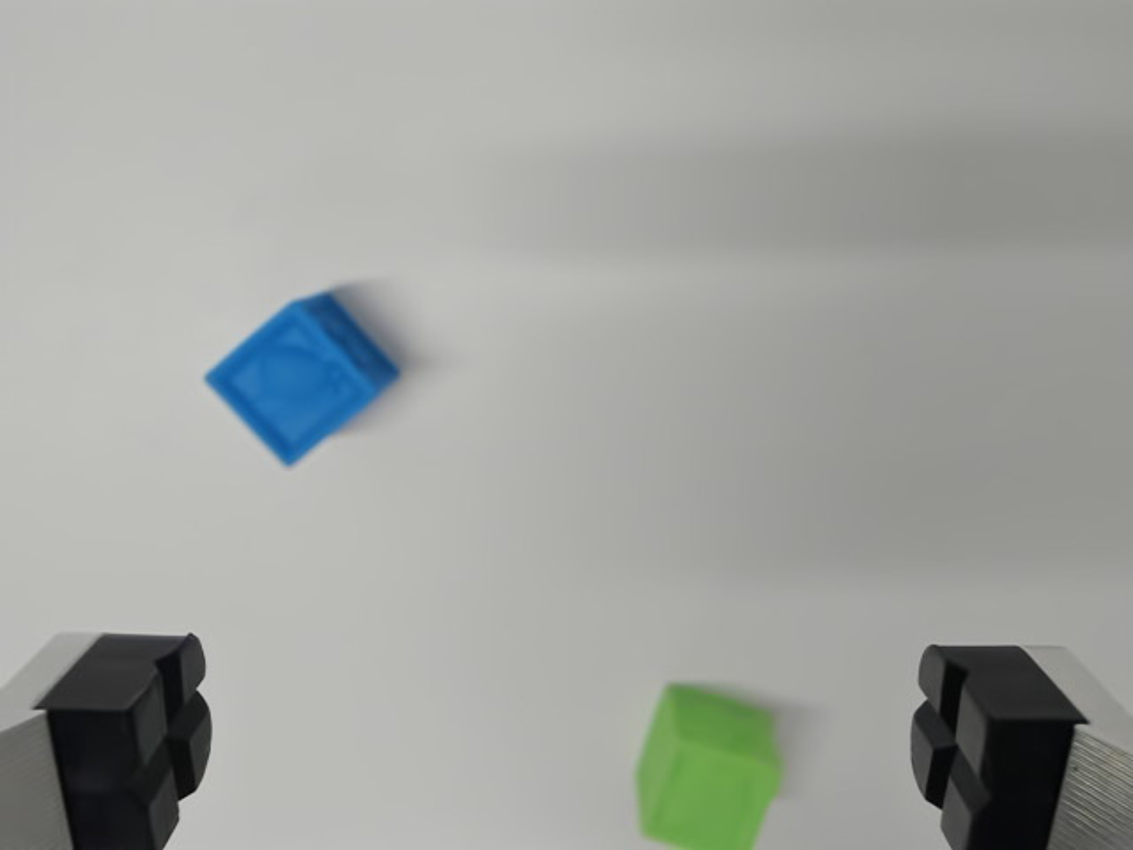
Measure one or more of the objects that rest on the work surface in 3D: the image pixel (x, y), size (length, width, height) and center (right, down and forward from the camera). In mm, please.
1. blue cube: [310, 369]; [60, 54, 50]; [-118, -24, 423] mm

